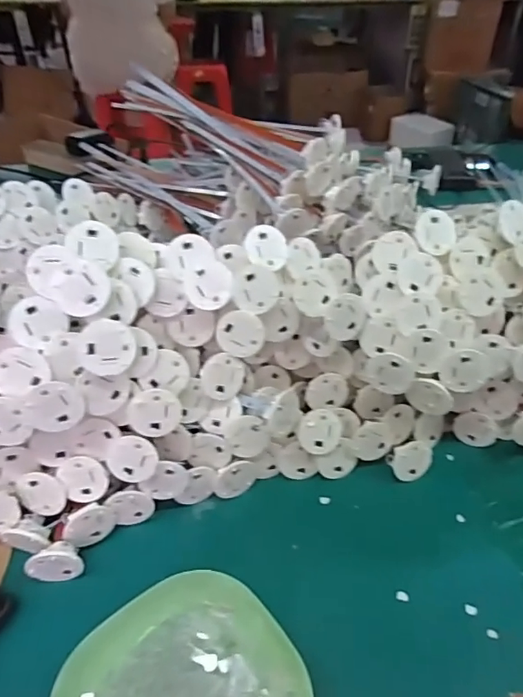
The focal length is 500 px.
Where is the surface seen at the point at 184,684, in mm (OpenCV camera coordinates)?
(-51, 222, 335)

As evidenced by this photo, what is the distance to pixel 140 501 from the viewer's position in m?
0.412

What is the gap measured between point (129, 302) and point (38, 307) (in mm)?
64

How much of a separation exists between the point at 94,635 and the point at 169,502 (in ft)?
0.372

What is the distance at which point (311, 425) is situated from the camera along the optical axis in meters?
0.432

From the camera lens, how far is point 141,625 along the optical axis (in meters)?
0.360

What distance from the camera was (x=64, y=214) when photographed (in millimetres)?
562

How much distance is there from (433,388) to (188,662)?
0.267 meters

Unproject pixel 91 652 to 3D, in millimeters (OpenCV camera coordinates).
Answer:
(-111, 200, 337)

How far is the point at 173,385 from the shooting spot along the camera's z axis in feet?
1.326

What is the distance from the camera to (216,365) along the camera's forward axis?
0.412 m

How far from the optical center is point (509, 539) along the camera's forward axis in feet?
1.337

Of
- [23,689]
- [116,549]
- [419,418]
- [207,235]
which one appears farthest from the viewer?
[207,235]

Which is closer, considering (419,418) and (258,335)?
(258,335)

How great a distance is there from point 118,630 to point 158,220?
0.478 meters

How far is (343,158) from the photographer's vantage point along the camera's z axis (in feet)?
2.058

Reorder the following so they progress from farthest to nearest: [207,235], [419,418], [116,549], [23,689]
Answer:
[207,235] > [419,418] > [116,549] > [23,689]

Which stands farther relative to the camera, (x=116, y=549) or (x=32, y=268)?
(x=116, y=549)

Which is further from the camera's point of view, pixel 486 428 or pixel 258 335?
pixel 486 428

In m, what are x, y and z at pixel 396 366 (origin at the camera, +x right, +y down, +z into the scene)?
(0.109, 0.014, 0.402)

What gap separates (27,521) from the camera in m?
0.401

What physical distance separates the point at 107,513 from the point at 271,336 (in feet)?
0.633

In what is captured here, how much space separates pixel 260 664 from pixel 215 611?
0.047 meters
